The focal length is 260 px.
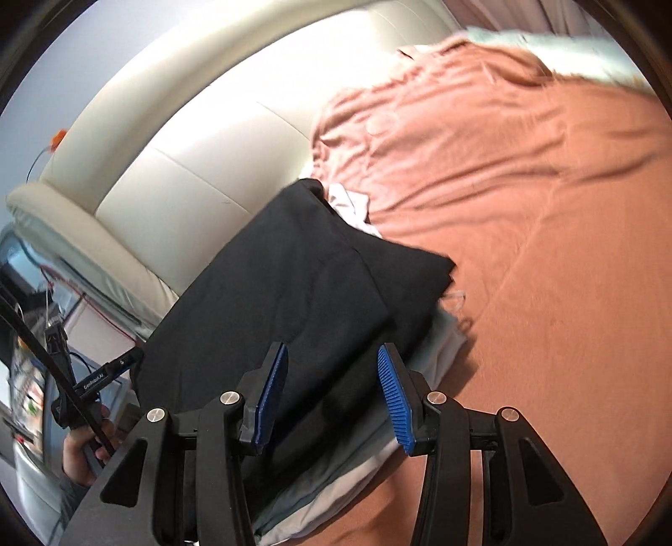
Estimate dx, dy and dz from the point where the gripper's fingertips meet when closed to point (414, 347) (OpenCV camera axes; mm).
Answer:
(43, -4, 2)

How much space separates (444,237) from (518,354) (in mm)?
130

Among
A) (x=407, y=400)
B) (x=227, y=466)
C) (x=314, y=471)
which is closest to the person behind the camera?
(x=227, y=466)

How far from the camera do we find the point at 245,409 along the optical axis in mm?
69

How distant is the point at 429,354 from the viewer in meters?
0.131

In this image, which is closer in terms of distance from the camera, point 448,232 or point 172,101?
point 448,232

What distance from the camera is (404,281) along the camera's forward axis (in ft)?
0.463

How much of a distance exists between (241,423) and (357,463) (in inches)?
3.15

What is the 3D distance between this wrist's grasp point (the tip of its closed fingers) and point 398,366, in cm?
4.2

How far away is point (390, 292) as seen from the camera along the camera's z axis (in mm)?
140

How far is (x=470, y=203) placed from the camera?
229 millimetres

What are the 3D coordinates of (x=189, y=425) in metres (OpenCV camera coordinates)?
(-0.043, 0.042, 0.063)

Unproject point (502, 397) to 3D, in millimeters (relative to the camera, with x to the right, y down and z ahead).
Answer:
(104, 67, 124)

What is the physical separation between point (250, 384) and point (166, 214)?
0.673 metres

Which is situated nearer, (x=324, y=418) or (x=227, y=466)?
(x=227, y=466)

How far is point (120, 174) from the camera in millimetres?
493

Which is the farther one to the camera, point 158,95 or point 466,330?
point 158,95

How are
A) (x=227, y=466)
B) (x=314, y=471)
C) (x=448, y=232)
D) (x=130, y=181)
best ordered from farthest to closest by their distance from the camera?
(x=130, y=181) → (x=448, y=232) → (x=314, y=471) → (x=227, y=466)

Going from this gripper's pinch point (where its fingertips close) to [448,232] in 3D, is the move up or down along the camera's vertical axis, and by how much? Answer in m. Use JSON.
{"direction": "up", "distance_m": 0.087}

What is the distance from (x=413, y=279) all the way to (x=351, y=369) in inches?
2.33

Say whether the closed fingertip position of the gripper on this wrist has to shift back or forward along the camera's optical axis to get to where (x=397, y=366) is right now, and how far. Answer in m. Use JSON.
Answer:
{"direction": "back", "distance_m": 0.033}

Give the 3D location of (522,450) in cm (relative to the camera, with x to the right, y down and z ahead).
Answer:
(5.4, 4.6, 4.8)

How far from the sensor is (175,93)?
20.90 inches

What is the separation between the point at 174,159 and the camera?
1.811 ft

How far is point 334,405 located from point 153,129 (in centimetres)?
81.8

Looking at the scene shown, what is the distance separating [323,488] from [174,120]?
836 mm

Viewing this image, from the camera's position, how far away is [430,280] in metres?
0.137
